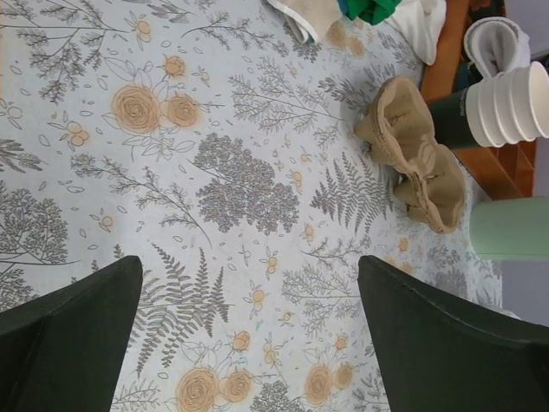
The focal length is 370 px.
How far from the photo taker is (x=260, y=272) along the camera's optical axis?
1.182 feet

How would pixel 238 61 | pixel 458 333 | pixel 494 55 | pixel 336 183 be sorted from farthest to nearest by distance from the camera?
pixel 494 55
pixel 336 183
pixel 238 61
pixel 458 333

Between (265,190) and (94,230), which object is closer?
(94,230)

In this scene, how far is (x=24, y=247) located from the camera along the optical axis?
23.7 centimetres

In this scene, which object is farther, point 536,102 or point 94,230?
point 536,102

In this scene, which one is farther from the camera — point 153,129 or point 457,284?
point 457,284

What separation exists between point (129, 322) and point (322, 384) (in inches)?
12.76

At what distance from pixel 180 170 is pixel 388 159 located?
25.5cm

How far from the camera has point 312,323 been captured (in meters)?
0.398

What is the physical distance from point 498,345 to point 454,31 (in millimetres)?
642

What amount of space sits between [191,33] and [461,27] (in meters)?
0.451

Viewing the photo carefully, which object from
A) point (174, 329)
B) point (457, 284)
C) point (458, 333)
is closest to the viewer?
point (458, 333)

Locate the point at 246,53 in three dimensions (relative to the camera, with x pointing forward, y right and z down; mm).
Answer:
(374, -28, -153)

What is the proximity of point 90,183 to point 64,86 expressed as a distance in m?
0.072

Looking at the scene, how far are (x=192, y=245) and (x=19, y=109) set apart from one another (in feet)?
0.525

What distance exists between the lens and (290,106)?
40.6 centimetres

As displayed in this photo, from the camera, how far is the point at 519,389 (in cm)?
6.1

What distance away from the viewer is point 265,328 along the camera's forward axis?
358mm

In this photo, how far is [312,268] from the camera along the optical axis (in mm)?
406

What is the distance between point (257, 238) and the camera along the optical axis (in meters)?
0.362

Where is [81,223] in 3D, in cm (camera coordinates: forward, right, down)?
(26.2, -13.9, 1.3)

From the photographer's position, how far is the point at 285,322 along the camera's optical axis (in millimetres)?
375

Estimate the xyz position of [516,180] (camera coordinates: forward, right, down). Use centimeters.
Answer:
(73.7, 46.6, -4.8)
